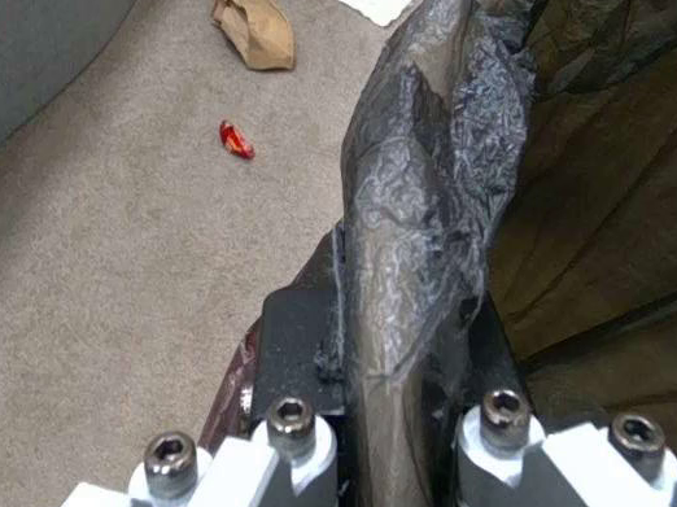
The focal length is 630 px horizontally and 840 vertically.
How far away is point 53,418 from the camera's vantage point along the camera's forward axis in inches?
24.81

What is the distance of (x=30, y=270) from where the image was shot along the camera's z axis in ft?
2.418

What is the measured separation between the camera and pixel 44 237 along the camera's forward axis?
76.8 cm

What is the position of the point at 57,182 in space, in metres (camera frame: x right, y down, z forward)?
(-0.376, -0.072, 0.828)

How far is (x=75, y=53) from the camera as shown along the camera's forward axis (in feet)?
3.099

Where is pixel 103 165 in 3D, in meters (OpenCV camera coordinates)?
(-0.323, -0.091, 0.851)

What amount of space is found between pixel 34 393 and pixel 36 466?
0.225 feet

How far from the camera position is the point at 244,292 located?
29.19 inches

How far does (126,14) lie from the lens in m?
1.070

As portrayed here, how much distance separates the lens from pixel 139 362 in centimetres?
67.4

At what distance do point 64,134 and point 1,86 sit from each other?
0.305ft

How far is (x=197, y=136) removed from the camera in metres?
0.901

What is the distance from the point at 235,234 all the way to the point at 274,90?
0.254 metres

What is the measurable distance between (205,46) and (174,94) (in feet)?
0.378

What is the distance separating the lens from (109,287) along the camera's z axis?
730 mm

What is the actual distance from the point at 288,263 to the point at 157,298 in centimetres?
15.7

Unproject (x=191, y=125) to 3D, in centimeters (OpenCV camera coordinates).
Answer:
(-21.5, -14.1, 91.2)

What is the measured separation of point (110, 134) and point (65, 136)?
0.207ft
